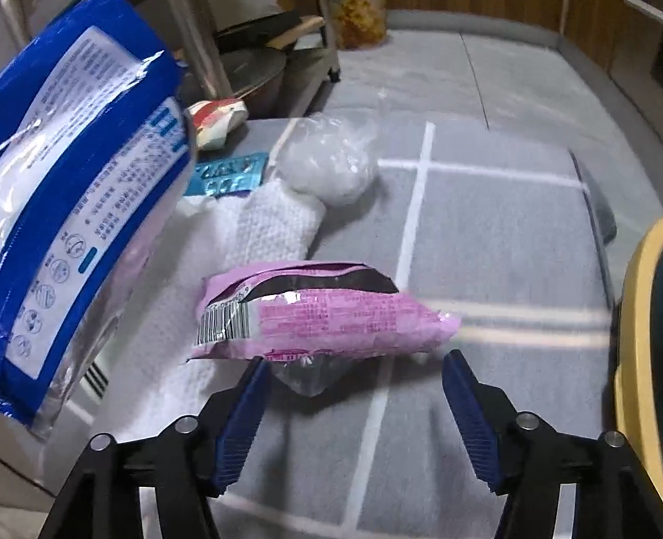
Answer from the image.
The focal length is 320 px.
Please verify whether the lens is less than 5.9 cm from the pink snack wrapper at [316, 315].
no
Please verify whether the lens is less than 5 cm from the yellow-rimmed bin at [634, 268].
no
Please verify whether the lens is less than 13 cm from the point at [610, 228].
no
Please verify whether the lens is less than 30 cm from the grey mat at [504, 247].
yes
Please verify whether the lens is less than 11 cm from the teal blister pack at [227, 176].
no
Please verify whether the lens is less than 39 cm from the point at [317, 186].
yes
